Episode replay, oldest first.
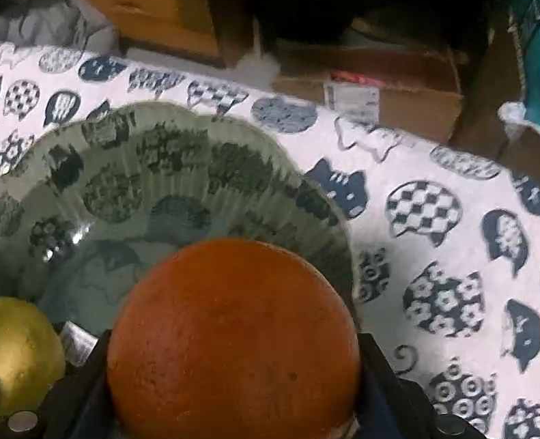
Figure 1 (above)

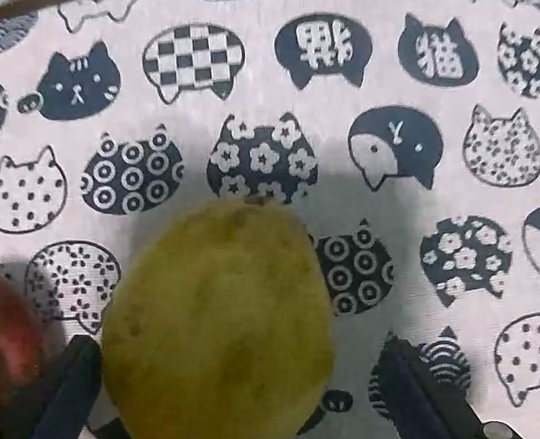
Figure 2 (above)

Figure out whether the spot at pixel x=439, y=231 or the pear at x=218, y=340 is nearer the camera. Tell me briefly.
It's the pear at x=218, y=340.

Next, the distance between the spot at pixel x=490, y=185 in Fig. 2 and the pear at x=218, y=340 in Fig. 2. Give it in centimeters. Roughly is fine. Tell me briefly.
13 centimetres or so.

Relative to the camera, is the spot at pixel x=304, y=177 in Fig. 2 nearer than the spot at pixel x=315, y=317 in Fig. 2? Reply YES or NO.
NO.

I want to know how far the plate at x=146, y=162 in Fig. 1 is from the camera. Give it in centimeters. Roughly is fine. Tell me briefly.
About 25 centimetres from the camera.

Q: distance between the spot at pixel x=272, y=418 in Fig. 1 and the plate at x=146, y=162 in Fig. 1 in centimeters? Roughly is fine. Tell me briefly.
21 centimetres

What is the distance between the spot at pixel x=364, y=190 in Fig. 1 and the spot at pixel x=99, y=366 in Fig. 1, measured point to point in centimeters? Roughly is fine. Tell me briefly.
About 17 centimetres, straight-line.

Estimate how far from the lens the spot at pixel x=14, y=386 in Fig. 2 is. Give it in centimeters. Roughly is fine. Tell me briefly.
10 centimetres, roughly.

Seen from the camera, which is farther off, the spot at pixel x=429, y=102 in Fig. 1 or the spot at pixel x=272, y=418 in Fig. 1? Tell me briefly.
The spot at pixel x=429, y=102 in Fig. 1 is further away.

